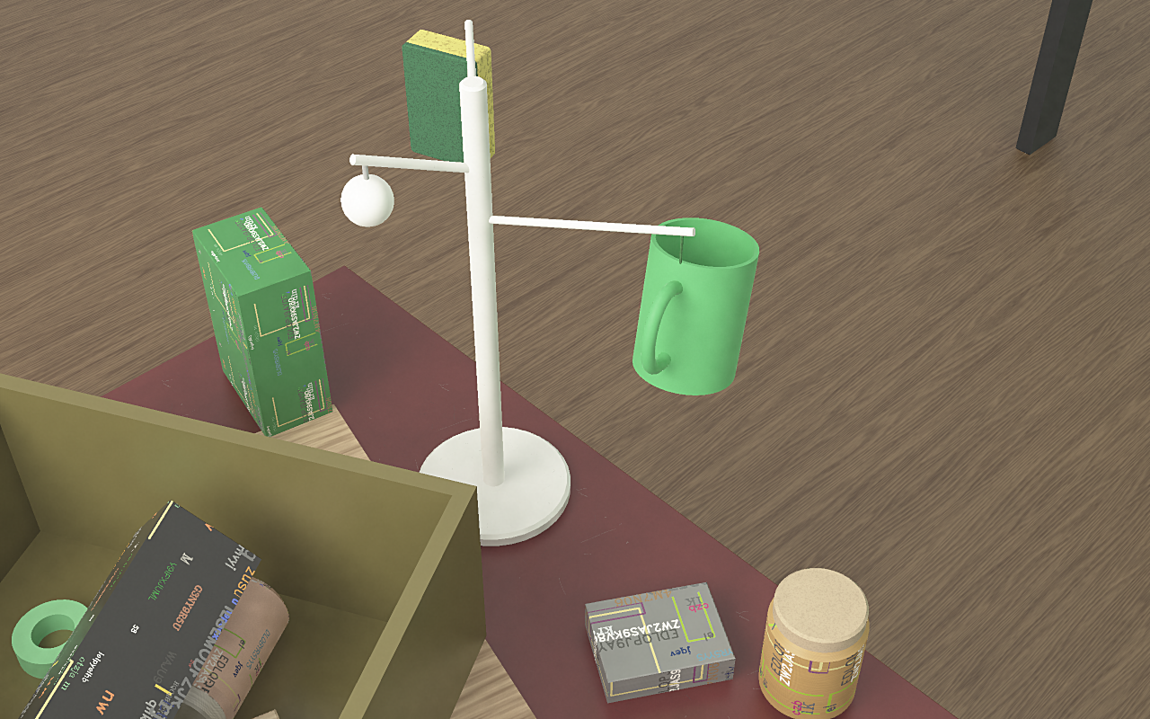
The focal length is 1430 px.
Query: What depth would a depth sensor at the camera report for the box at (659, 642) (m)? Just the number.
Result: 1.07
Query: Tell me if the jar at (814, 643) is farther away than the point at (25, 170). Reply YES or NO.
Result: NO
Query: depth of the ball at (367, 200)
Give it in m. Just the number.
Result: 0.94
